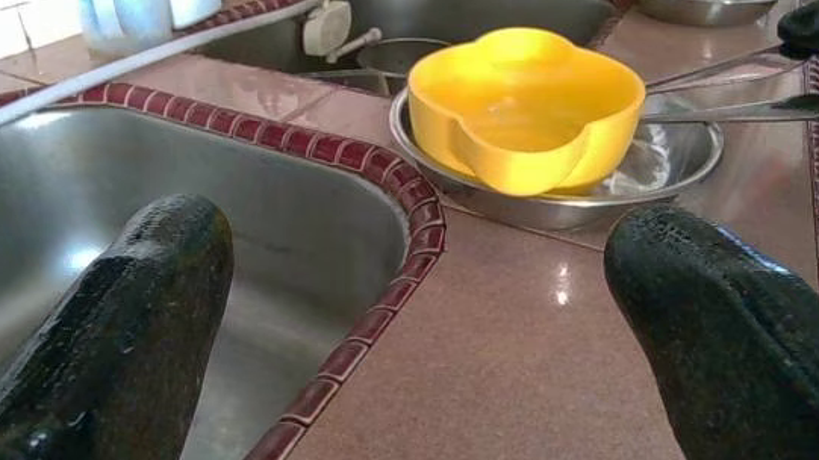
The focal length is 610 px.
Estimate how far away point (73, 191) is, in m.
0.444
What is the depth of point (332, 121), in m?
0.388
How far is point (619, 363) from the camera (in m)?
0.217
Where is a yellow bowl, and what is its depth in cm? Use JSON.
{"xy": [527, 111], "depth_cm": 33.5}
